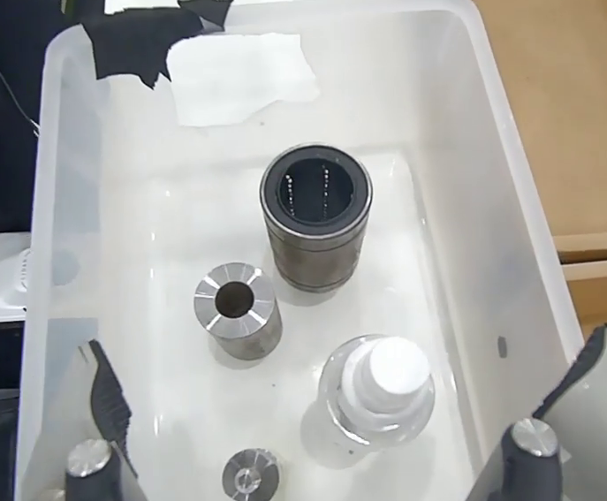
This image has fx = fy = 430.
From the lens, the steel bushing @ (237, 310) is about twenty-one centimetres away.
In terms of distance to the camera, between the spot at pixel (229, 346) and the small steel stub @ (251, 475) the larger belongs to the spot at pixel (229, 346).
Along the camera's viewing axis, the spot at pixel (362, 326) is twenty-four centimetres out.
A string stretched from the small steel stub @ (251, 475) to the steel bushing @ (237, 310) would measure eight centimetres.
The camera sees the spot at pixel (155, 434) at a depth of twenty-two centimetres.
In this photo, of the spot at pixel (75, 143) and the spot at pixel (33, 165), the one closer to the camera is the spot at pixel (75, 143).
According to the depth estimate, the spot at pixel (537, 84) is thirty-one centimetres from the camera.
